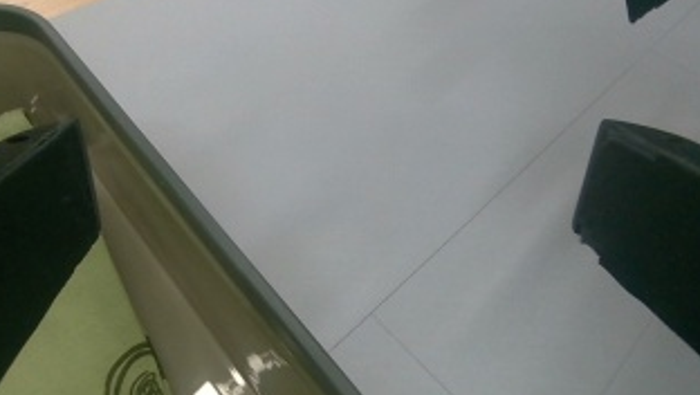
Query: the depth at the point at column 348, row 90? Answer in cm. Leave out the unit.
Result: 31.5
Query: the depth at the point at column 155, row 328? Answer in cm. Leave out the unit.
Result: 20.8
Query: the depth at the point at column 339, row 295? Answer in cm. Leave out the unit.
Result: 23.3
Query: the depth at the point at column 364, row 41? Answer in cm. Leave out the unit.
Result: 34.6
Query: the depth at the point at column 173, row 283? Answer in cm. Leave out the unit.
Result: 21.9
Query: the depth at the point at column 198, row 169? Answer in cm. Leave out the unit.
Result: 26.3
